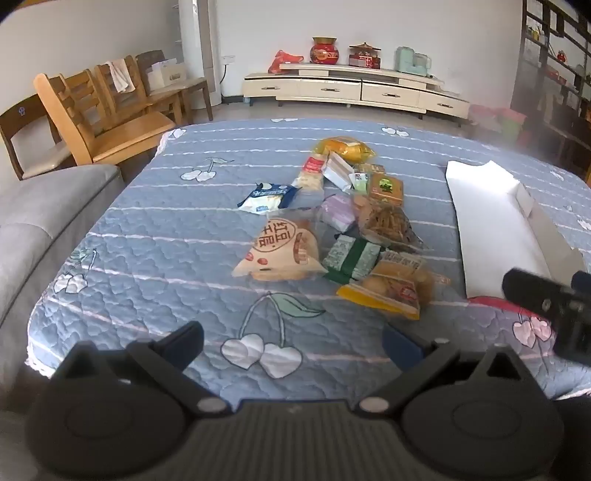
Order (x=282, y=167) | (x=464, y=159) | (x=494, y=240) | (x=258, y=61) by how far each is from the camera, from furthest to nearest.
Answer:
(x=258, y=61)
(x=464, y=159)
(x=282, y=167)
(x=494, y=240)

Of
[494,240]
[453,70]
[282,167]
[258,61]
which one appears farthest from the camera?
[258,61]

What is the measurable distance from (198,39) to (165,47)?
0.363 meters

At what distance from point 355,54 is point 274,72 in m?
0.854

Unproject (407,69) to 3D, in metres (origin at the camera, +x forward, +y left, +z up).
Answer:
(2.126, -1.133, 1.924)

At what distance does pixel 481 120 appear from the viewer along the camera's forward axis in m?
1.822

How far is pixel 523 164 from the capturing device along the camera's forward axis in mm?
510

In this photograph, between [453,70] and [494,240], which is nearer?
[494,240]

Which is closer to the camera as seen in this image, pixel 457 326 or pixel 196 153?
pixel 457 326

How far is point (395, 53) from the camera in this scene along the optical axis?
6.847 ft

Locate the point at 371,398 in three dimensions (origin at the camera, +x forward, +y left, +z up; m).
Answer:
(0.063, -0.020, -0.035)

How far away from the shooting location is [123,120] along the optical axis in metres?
1.196

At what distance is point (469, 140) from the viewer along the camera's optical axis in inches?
22.59

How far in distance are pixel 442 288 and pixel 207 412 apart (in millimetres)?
261

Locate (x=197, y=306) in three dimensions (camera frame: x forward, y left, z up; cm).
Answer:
(24.5, 9.1, -4.3)

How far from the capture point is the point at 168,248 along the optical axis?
30.4 cm

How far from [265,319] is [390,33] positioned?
302.9 centimetres

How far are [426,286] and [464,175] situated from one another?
0.312 meters

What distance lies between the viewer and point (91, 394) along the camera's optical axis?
2.06 inches

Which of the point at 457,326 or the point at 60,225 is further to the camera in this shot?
the point at 60,225

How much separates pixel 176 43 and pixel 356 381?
3217 millimetres

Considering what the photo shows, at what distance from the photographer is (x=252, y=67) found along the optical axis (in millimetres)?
2473

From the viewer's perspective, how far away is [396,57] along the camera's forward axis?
83.22 inches
